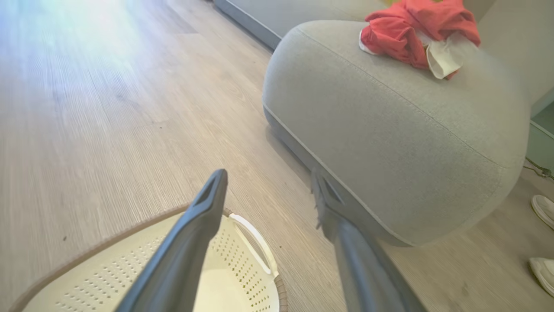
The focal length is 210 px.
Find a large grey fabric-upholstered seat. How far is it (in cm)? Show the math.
Location: (389, 130)
Opposite edges: (301, 23), (503, 200)
Size in pixels = √((503 − 301)² + (200 − 23)²) = 269 px
Real size ≈ 52.5 cm
Distance = focal length × real size ÷ size in pixels = 210 × 52.5 ÷ 269 = 41.0 cm
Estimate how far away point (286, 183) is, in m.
0.607
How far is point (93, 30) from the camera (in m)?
0.914
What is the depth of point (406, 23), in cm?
37.6
